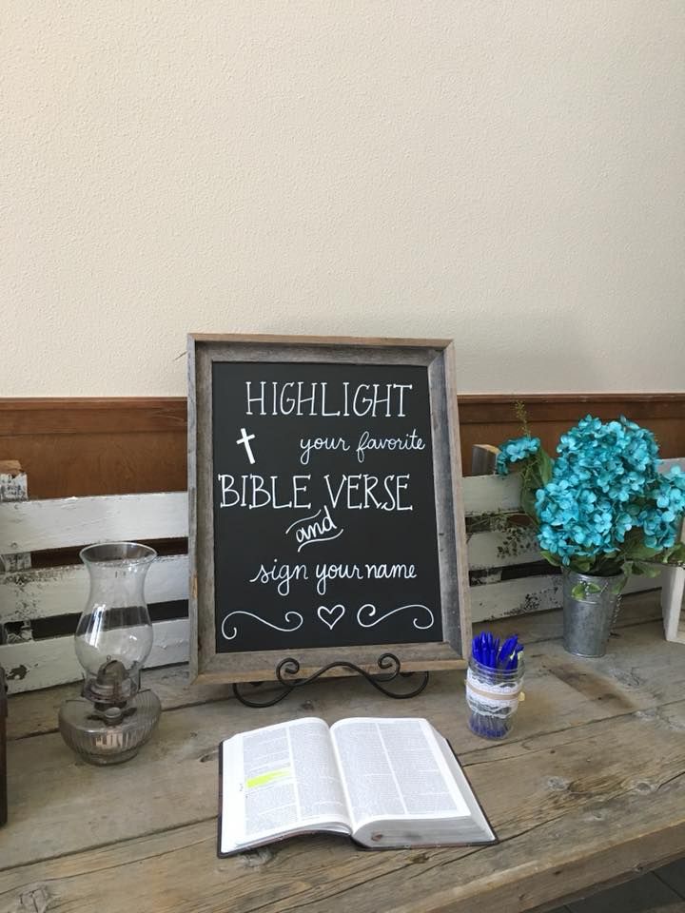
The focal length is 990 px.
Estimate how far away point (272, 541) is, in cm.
159.2
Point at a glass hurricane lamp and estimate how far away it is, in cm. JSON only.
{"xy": [112, 658], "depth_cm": 143.0}
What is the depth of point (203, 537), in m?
1.556
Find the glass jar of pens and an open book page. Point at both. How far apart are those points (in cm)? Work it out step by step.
Glass jar of pens: pixel (494, 685), depth ≈ 145.1 cm
Open book page: pixel (398, 781), depth ≈ 132.2 cm
Gap across the image ≈ 17.8 cm
Depth gap = 145.1 − 132.2 = 12.9 cm
Total distance = √(gap across the image² + depth gap²) = √(17.8² + 12.9²) = 22.0 cm
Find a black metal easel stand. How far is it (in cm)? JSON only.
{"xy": [374, 680], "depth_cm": 157.7}
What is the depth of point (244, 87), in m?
1.657
